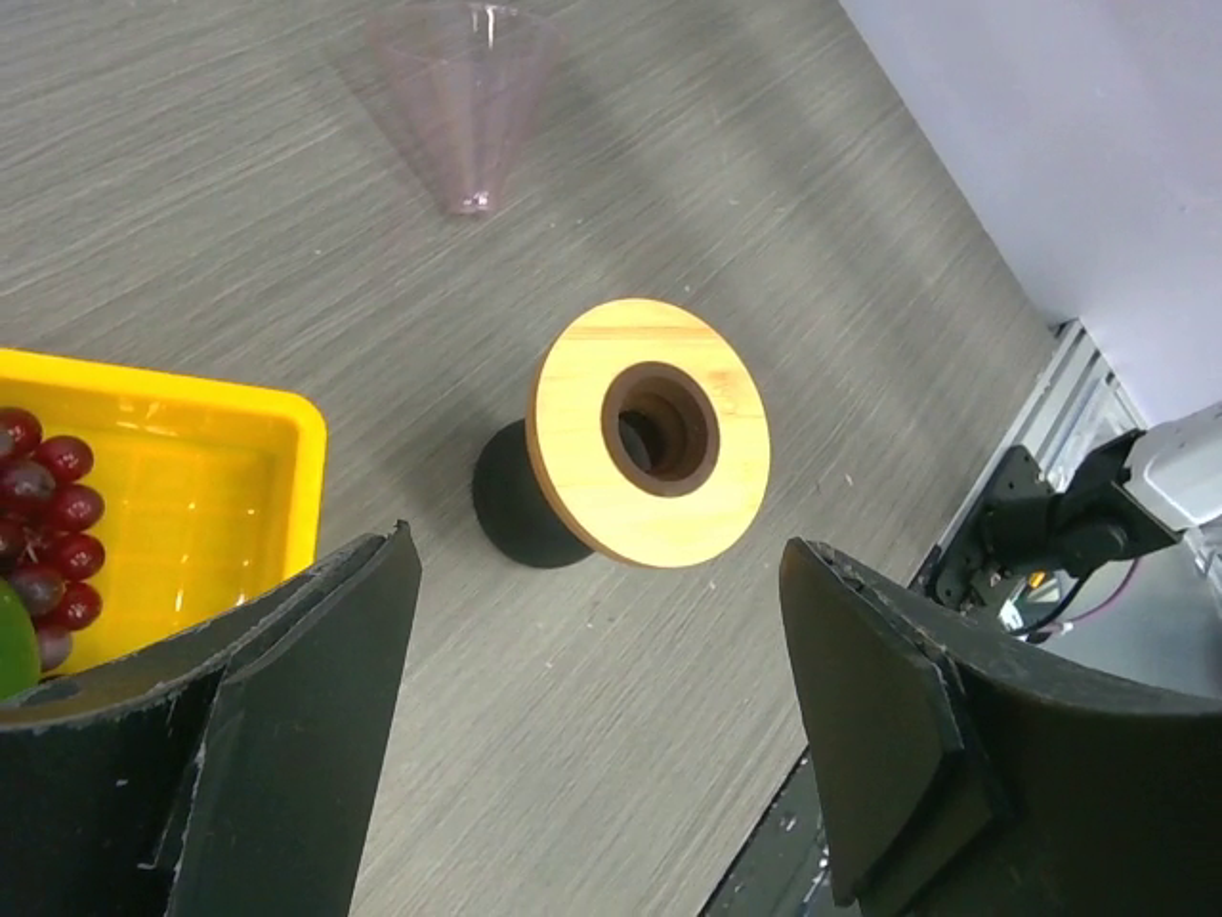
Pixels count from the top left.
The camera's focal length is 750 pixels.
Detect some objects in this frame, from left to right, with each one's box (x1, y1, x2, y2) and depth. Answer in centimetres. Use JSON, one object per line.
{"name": "yellow plastic tray", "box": [0, 350, 327, 672], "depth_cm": 36.3}
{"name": "red grape bunch", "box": [0, 407, 105, 671], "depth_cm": 30.1}
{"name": "green fruit", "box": [0, 581, 40, 701], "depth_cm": 25.8}
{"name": "clear pink plastic cup", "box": [369, 2, 561, 214], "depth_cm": 48.9}

